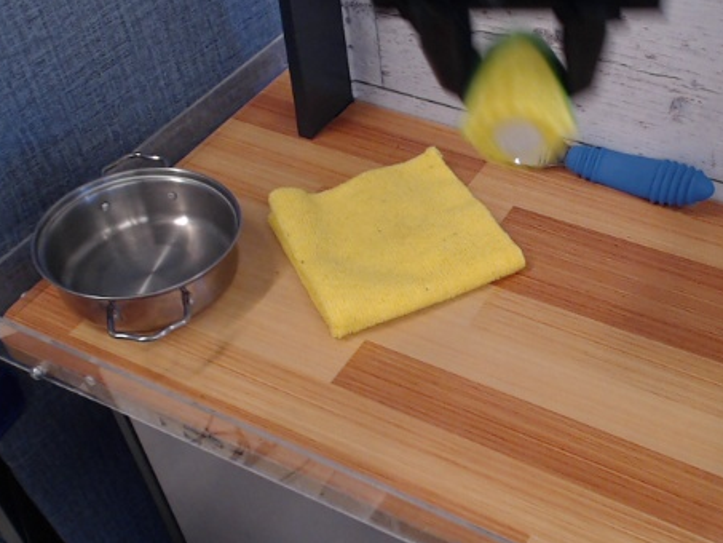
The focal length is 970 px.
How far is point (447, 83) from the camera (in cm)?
36.7
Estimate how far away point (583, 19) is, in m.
0.33
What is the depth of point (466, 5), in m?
0.34
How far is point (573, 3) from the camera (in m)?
0.33
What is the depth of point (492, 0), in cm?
33.5
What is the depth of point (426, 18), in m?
0.33
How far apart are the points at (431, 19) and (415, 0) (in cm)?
0.8
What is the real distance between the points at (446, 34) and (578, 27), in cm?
4.6
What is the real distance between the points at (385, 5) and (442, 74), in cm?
3.4
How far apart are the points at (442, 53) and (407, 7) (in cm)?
2.0
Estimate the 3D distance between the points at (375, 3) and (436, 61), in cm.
3.0
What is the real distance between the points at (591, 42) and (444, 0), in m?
0.05
